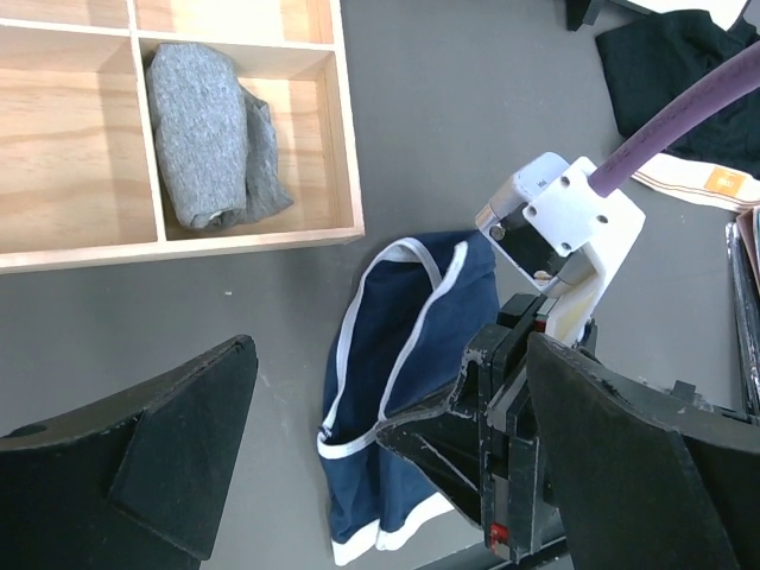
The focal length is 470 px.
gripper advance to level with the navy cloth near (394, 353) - 9.7 cm
